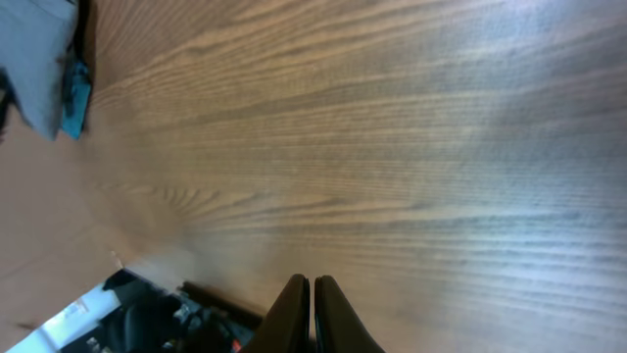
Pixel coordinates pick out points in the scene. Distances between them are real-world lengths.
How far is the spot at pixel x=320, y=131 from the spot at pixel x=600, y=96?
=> 0.168 metres
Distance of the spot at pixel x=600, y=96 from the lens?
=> 0.146 metres
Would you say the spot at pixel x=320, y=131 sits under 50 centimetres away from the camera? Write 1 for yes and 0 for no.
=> 1
